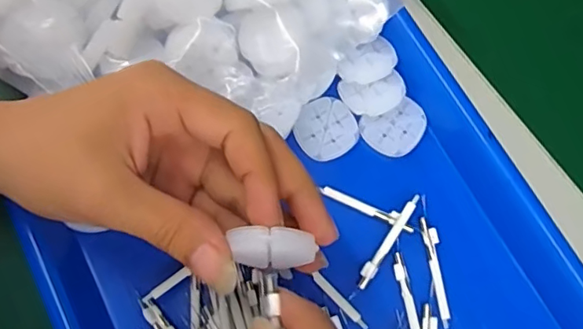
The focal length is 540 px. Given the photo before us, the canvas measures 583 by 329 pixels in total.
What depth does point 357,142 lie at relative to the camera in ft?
1.045

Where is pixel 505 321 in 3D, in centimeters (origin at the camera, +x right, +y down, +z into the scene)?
(11.6, 8.5, 29.7)

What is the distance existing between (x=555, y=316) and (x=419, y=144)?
0.117 m

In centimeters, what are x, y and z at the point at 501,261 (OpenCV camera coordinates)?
(11.7, 5.4, 30.4)

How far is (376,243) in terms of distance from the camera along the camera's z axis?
30.1 cm

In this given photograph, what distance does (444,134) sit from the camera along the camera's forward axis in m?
0.319

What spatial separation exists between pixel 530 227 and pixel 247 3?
20.0cm

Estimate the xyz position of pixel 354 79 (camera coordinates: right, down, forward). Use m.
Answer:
(0.037, -0.050, 0.318)

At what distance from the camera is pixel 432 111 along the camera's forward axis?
0.322 meters

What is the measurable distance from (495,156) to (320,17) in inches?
4.96

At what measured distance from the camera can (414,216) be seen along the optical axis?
0.998 feet

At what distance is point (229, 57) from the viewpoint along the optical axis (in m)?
0.287

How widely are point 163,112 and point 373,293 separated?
0.155 meters

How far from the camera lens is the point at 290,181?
228 mm

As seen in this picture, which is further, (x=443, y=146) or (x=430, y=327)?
(x=443, y=146)

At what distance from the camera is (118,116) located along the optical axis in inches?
8.24

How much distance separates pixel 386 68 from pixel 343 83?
26 millimetres

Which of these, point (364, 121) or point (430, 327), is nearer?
point (430, 327)

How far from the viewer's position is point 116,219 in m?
0.208

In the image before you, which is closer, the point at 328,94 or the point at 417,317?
the point at 417,317

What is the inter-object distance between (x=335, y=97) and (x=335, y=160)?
3.8cm
